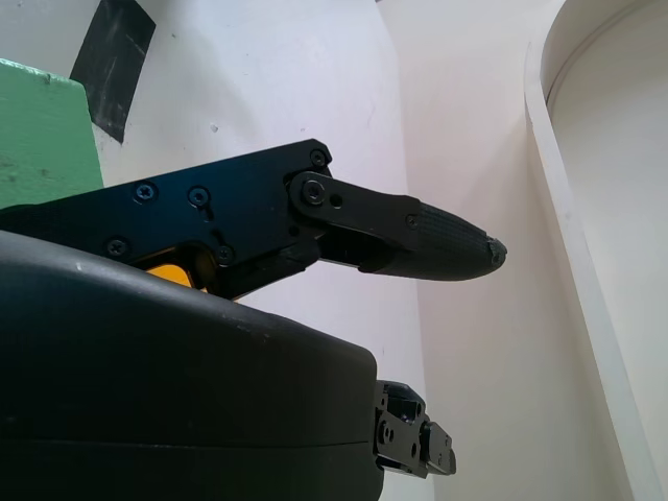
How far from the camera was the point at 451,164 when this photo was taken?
3.362ft

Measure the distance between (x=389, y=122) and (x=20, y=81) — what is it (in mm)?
682

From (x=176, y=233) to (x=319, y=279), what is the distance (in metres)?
0.29

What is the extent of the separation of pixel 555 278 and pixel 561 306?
6.4 cm

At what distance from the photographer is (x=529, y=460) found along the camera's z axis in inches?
27.65

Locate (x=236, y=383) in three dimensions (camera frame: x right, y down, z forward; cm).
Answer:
(-1.7, 2.2, 6.7)

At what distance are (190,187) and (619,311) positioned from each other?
2.886ft

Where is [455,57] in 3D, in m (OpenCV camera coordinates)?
(0.309, -0.528, 1.115)

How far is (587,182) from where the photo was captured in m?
0.87

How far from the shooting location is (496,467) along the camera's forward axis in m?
0.72

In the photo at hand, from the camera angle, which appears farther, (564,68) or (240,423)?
(564,68)

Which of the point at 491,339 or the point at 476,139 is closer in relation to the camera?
the point at 491,339

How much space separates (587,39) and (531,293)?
25.20 inches

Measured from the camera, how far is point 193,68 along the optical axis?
0.26 metres

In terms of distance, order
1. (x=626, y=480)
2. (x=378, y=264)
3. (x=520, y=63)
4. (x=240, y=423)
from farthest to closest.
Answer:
(x=520, y=63), (x=626, y=480), (x=378, y=264), (x=240, y=423)

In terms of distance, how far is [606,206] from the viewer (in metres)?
0.84

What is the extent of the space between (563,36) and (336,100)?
0.72 m

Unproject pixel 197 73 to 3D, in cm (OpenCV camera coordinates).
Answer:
(-9.2, -11.2, 25.7)

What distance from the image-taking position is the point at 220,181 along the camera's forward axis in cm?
8.6

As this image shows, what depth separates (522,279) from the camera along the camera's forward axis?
2.736ft

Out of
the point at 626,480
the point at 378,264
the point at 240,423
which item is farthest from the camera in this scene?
the point at 626,480

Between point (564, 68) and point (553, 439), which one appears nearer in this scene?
point (553, 439)

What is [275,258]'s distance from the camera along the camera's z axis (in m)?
0.09
